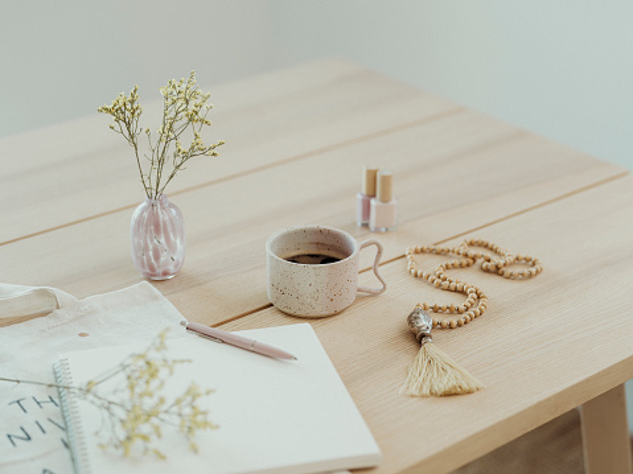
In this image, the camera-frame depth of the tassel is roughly 1.45 m.
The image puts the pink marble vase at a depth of 1.62 m.
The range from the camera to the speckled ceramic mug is 1.53 m.
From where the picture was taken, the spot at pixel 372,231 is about 1.76 m away.
